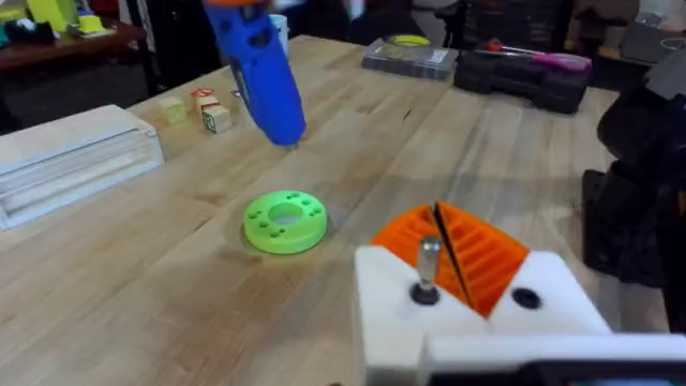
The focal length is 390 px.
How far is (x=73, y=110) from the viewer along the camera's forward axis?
2465 millimetres

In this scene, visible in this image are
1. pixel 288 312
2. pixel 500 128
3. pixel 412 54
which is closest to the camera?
pixel 288 312

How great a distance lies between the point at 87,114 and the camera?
1.700 feet

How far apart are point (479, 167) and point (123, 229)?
452 mm

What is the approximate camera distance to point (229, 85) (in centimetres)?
75.6

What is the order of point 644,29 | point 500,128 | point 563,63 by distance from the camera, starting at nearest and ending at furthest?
1. point 500,128
2. point 563,63
3. point 644,29

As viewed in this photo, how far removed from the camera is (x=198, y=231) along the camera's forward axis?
1.378 feet

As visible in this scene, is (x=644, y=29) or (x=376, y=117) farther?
(x=644, y=29)

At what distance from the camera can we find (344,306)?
13.69 inches

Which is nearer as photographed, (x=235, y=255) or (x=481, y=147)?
(x=235, y=255)

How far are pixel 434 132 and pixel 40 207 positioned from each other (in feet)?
1.75

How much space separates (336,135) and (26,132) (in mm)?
397

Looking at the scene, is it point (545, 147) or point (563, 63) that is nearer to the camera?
point (545, 147)

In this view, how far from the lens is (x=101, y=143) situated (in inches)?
18.81

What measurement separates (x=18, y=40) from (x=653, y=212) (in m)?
1.67

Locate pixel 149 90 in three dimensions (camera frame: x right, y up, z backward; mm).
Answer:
(-1238, 691, -2536)

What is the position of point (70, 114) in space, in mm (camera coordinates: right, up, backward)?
(-1688, 517, -2440)

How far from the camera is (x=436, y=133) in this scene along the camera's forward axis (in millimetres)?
626

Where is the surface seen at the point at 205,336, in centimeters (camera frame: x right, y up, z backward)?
(-11.0, -11.4, -31.9)

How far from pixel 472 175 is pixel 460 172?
0.02 metres

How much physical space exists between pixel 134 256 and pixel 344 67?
0.63 meters

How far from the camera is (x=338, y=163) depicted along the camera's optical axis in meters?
0.54

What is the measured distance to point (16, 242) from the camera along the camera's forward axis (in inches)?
15.56
